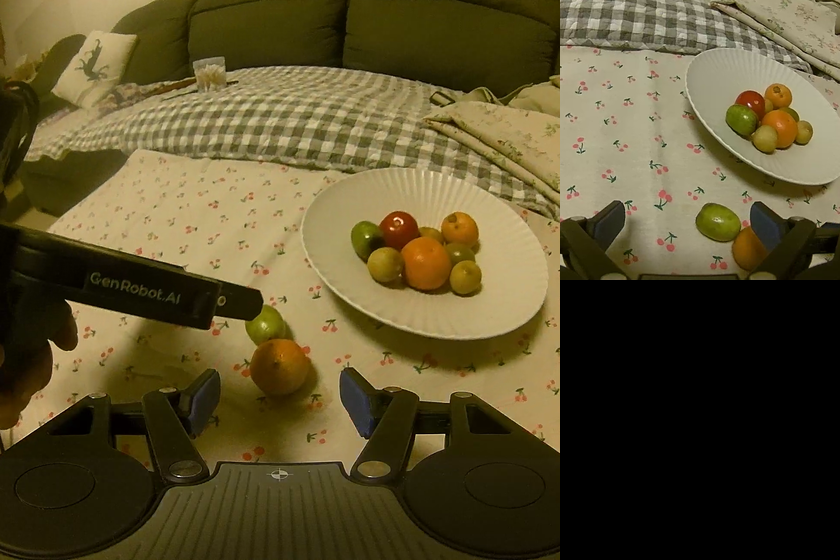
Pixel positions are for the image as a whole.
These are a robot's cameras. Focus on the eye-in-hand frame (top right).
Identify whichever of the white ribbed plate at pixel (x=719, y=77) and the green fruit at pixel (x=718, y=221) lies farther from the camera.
The white ribbed plate is further away.

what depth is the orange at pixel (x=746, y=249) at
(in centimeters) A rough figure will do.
17 centimeters.

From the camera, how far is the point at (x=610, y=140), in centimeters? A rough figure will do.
Roughly 22 centimeters from the viewpoint.

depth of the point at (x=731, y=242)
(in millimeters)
Roughly 195 millimeters from the viewpoint.

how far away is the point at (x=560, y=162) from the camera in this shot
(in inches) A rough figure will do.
The point at (x=560, y=162) sits about 8 inches away.

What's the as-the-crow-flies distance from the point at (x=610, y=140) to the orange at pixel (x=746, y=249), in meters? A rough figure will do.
~0.15 meters

